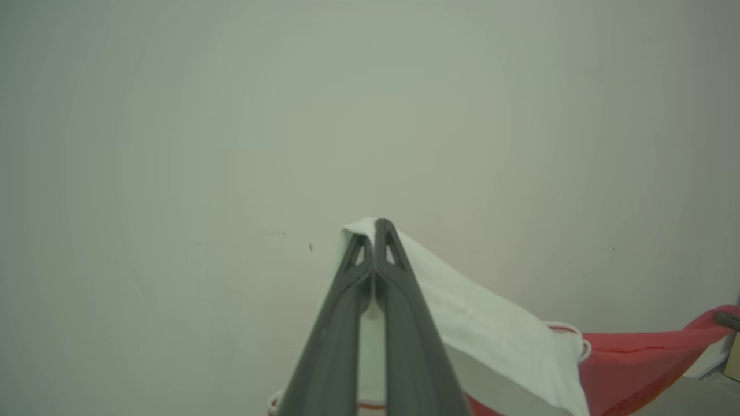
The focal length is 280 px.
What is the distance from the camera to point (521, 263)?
473 mm

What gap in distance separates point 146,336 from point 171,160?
177 millimetres

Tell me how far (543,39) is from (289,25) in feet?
1.206

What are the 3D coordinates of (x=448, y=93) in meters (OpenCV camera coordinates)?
(0.106, -0.173, 0.380)

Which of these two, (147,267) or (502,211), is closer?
(147,267)

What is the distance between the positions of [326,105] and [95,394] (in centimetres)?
37.7

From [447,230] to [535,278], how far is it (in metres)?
0.226

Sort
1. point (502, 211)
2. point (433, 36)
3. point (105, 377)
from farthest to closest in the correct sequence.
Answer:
point (502, 211) > point (433, 36) > point (105, 377)

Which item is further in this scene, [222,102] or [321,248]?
[321,248]

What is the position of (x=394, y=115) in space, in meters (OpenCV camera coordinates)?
(0.028, -0.124, 0.332)

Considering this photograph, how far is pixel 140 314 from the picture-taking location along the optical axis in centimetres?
26.6

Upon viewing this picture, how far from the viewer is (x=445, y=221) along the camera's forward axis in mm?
382

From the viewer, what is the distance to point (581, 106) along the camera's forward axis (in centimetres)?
44.4

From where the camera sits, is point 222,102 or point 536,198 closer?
point 222,102

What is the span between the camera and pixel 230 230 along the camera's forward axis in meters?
0.285

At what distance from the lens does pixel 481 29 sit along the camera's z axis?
37.7 cm

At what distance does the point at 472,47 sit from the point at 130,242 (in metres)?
0.466

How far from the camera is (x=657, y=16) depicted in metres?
0.442

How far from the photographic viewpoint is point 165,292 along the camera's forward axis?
27.1 cm

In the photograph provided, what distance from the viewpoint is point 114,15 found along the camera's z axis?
0.230 meters

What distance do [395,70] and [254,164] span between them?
0.193 m

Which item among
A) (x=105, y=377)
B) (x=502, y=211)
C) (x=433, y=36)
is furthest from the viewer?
(x=502, y=211)

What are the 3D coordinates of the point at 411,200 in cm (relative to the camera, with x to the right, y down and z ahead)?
(5.1, -2.4, 35.3)
